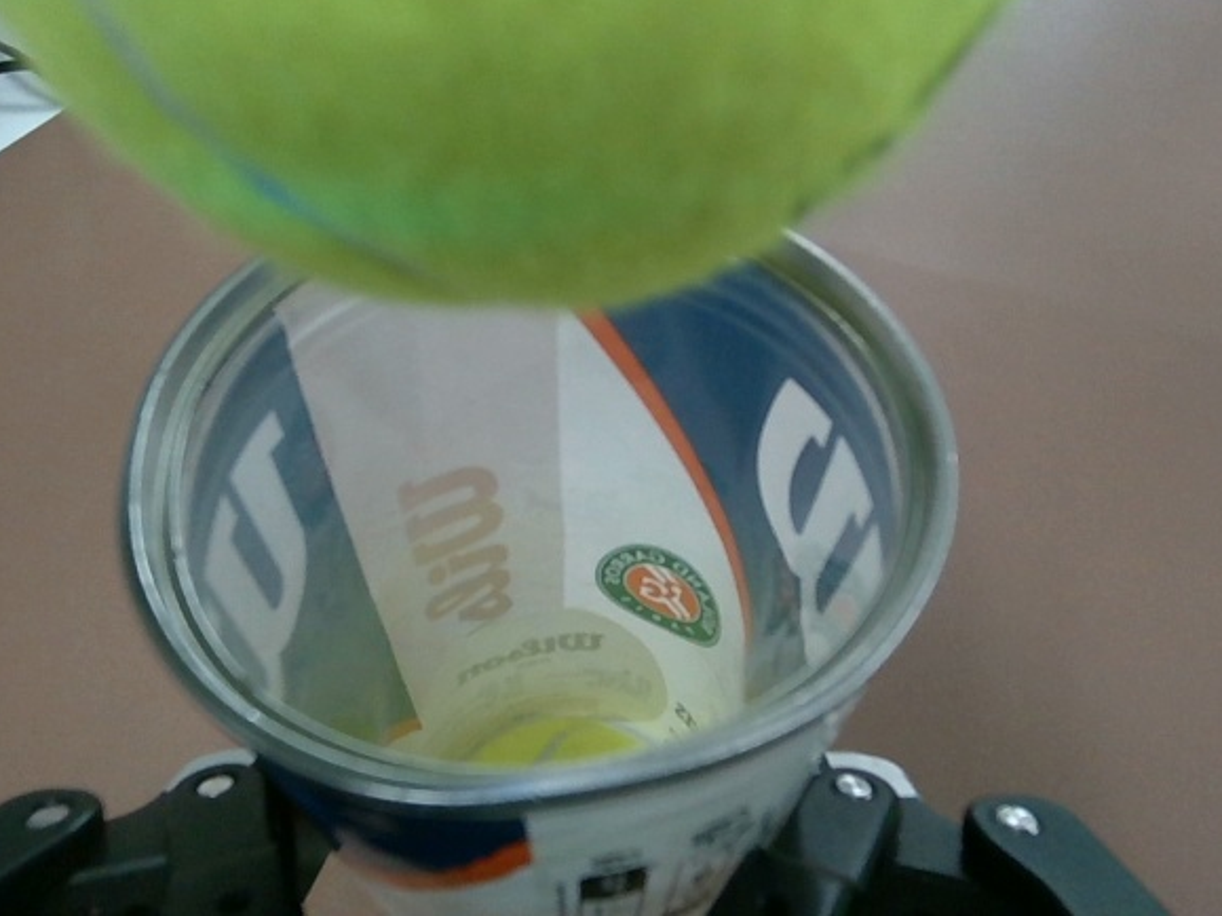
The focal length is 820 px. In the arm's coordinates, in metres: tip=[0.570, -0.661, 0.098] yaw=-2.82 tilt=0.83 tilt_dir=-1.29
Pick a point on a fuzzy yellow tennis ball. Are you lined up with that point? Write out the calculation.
Fuzzy yellow tennis ball: pixel (435, 102)
Going straight down, the gripper lands at: (560, 858)
Offset right in the image ≈ -0.010 m
Offset up in the image ≈ 0.009 m
Image right, in the arm's axes = (cos(yaw), sin(yaw)) = (cos(-2.82), sin(-2.82)) = (-0.949, -0.316)
Image up, in the arm's axes = (-sin(yaw), cos(yaw)) = (0.316, -0.949)
Move = offset right * image right + offset up * image up = -0.010 * (-0.949, -0.316) + 0.009 * (0.316, -0.949) = (0.012, -0.005) m
New position = tip + move = (0.570, -0.661) + (0.012, -0.005) = (0.582, -0.666) m
Length of the move = sqrt(0.012^2 + (-0.005)^2) = 0.013 m
Lined up (within 0.02 m)? 0.013 < 0.02, so yes
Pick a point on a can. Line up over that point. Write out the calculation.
Can: pixel (543, 589)
Going straight down, the gripper lands at: (560, 858)
Offset right in the image ≈ -0.004 m
Offset up in the image ≈ 0.040 m
Image right, in the arm's axes = (cos(yaw), sin(yaw)) = (cos(-2.82), sin(-2.82)) = (-0.949, -0.316)
Image up, in the arm's axes = (-sin(yaw), cos(yaw)) = (0.316, -0.949)
Move = offset right * image right + offset up * image up = -0.004 * (-0.949, -0.316) + 0.040 * (0.316, -0.949) = (0.016, -0.037) m
New position = tip + move = (0.570, -0.661) + (0.016, -0.037) = (0.586, -0.698) m
Length of the move = sqrt(0.016^2 + (-0.037)^2) = 0.040 m
Lined up already (within 0.02 m)? 0.040 >= 0.02, so no
